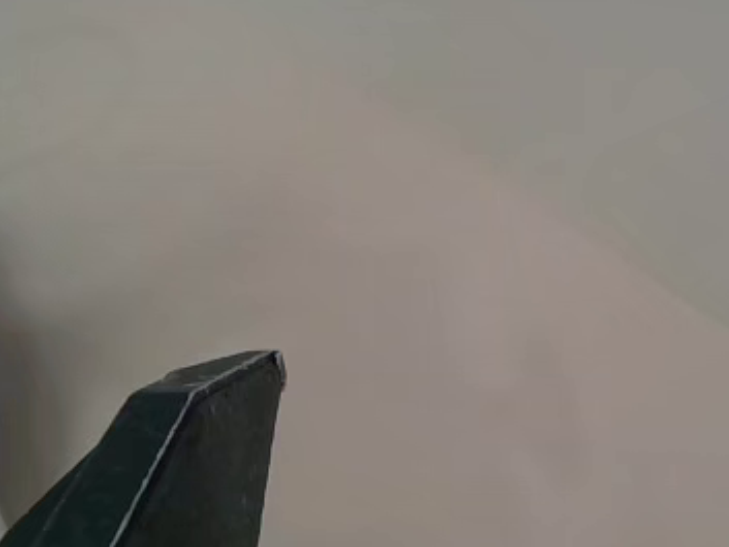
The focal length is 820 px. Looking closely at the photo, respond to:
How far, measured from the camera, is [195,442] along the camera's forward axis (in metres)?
0.07

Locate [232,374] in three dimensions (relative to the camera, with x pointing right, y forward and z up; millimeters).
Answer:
(-14, 89, -11)

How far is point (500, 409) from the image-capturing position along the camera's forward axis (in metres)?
0.27

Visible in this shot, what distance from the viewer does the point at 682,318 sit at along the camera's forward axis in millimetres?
295

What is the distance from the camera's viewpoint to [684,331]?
0.29 m

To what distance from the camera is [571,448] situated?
0.823 ft

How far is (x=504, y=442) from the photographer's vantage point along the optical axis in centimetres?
25.7

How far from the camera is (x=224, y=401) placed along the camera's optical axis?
0.08 metres

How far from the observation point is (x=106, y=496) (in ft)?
0.22

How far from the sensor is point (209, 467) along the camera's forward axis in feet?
0.26
